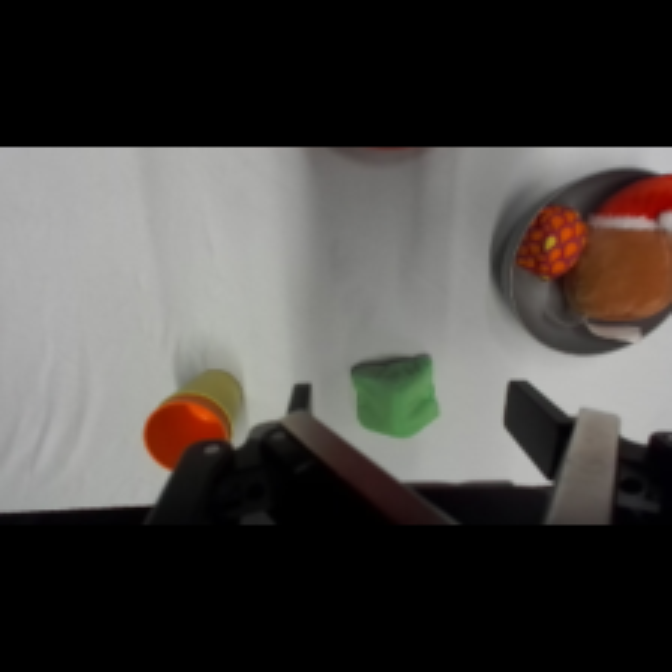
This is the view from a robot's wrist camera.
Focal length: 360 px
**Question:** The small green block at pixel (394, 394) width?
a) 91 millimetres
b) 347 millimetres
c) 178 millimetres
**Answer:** a

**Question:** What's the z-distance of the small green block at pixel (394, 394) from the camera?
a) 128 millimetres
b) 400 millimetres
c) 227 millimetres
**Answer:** b

